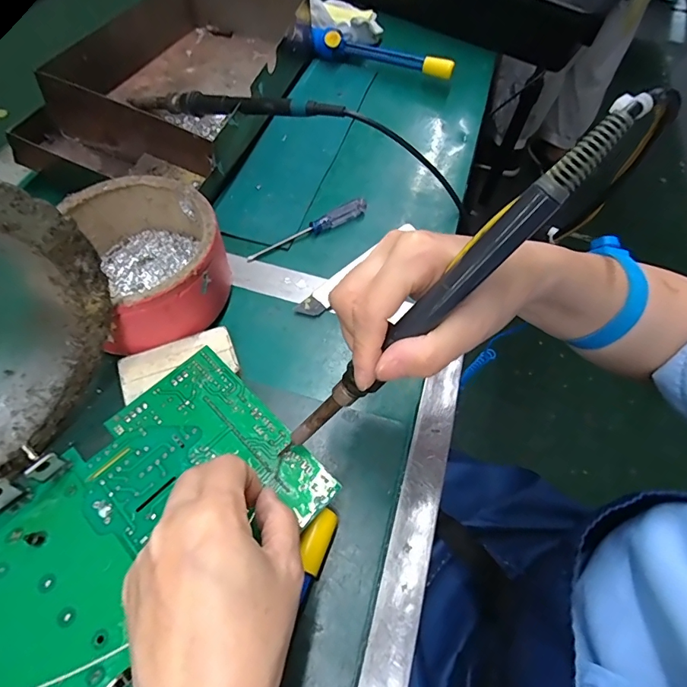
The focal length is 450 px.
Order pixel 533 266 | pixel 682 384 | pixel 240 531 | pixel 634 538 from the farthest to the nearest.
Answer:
pixel 682 384
pixel 634 538
pixel 533 266
pixel 240 531

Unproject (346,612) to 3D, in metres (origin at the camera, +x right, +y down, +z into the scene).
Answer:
(0.002, 0.147, 0.254)

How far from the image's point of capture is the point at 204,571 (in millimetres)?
166

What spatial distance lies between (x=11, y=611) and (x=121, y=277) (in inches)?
8.48

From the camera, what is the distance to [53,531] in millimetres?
239

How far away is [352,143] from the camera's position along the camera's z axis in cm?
45.1

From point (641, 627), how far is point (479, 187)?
1440 millimetres

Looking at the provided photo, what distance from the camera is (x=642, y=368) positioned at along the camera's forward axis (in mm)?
308

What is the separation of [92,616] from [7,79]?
53.4 centimetres

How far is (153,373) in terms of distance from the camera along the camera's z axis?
304mm

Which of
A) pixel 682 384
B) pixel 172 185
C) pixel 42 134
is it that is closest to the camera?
pixel 682 384

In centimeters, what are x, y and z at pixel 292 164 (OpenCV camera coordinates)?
(-5.1, -17.9, 43.5)

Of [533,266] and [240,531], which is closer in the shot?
[240,531]

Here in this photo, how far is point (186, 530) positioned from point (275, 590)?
4.1 centimetres

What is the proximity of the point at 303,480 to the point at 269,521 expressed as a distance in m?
0.05

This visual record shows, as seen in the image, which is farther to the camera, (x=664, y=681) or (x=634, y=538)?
(x=634, y=538)

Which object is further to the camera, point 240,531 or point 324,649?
point 324,649

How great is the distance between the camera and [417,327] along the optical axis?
199mm

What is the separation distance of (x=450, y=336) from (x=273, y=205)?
0.877 feet

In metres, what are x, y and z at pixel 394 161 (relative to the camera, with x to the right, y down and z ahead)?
(0.051, -0.181, 0.435)

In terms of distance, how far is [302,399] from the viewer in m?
0.32

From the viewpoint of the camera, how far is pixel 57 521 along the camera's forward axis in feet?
0.79

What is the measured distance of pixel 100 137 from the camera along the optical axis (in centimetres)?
38.9
